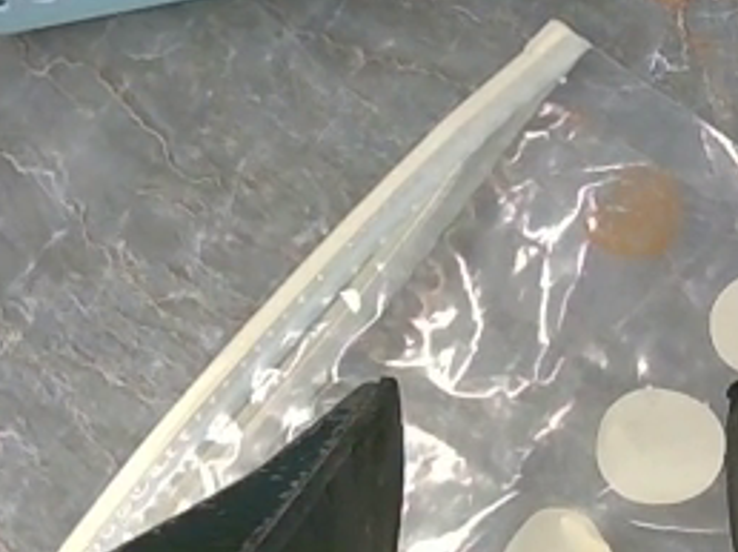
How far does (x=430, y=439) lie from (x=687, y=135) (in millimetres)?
104

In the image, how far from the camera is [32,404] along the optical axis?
331mm

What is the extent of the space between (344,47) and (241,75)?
3.2cm

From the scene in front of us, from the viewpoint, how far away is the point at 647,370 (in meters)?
0.27

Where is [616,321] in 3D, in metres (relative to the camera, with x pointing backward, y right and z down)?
(-0.279, 0.063, 0.012)

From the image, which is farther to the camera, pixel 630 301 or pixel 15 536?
pixel 15 536

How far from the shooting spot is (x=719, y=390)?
25.8 cm

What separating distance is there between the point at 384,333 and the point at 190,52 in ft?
0.35

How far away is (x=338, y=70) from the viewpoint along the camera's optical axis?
32.7 cm

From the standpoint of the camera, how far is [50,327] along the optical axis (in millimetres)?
335

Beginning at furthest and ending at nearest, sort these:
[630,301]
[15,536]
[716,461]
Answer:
[15,536] → [630,301] → [716,461]

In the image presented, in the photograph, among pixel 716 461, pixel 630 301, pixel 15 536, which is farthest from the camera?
pixel 15 536

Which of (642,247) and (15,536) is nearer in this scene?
(642,247)

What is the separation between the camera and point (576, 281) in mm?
286

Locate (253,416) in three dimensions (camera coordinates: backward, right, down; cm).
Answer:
(-30.7, -2.9, 3.7)

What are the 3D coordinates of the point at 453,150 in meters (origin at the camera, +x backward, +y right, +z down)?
(-0.299, 0.023, -0.034)

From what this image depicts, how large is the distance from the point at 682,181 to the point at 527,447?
0.263 feet

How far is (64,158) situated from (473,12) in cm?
12.8

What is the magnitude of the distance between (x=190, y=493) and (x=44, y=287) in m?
0.08

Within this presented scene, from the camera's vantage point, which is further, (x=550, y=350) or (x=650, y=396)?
(x=550, y=350)

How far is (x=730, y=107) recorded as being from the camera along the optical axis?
286 millimetres

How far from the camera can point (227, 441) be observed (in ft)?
1.01

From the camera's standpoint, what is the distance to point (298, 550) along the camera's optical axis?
0.10 m
